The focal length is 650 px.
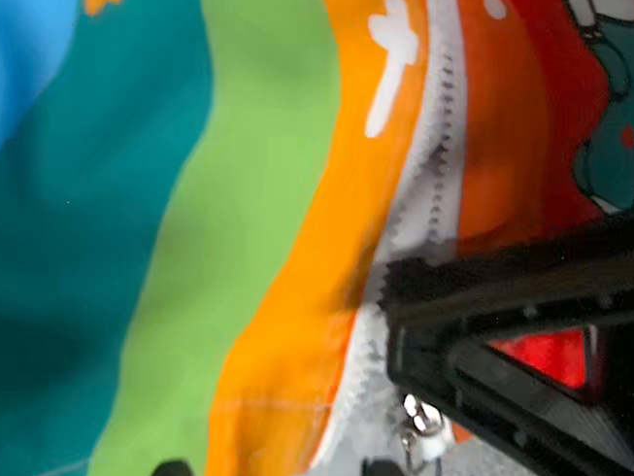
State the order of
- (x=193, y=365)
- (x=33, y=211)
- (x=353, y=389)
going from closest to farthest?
(x=33, y=211)
(x=193, y=365)
(x=353, y=389)

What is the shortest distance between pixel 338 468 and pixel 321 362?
0.036 m

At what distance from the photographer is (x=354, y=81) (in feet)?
0.453

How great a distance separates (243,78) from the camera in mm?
116

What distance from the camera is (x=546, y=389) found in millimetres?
171

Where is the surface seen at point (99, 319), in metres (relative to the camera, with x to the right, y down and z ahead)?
(-0.038, 0.013, 0.116)

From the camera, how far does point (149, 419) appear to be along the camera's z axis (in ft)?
0.449

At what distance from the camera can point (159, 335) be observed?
12.9cm

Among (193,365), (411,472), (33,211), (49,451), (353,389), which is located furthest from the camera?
(411,472)

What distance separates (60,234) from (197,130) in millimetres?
28

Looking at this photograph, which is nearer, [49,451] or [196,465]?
[49,451]

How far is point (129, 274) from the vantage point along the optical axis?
0.116 meters

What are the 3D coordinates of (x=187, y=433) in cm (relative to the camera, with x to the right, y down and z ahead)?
(-2.9, 3.9, 15.0)

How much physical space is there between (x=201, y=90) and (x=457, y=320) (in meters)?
0.081

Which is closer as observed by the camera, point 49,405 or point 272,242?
point 49,405

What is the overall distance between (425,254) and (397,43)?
0.061m

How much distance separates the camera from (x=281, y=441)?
0.170 m

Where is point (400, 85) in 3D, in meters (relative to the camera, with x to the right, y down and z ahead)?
(0.020, -0.035, 0.153)

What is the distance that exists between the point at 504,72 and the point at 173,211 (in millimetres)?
113

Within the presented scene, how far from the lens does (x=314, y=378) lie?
0.573ft

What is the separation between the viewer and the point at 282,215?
13.5 centimetres

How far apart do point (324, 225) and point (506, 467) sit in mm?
149

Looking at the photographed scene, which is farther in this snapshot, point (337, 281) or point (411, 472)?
point (411, 472)
